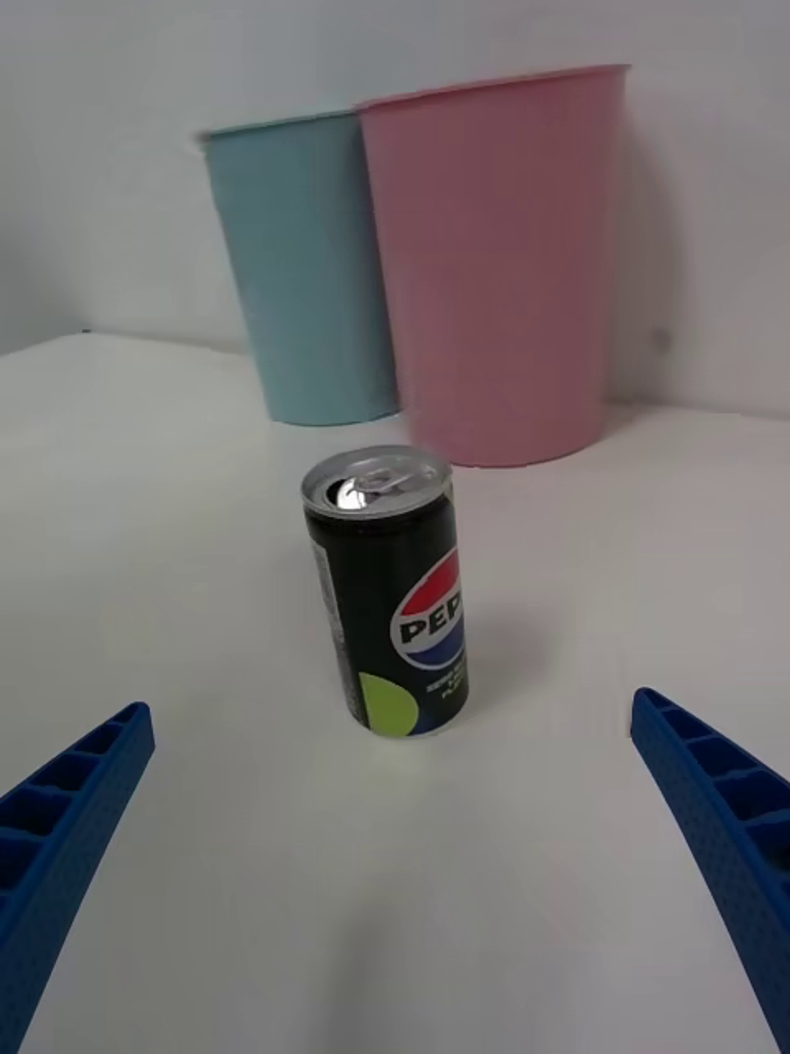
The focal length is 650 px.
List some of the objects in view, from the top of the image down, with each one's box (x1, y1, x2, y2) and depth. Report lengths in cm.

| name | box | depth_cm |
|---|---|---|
| pink plastic bin | [360, 66, 627, 466] | 35.5 |
| teal plastic bin | [206, 114, 398, 425] | 44.9 |
| black pepsi can | [301, 446, 469, 736] | 20.5 |

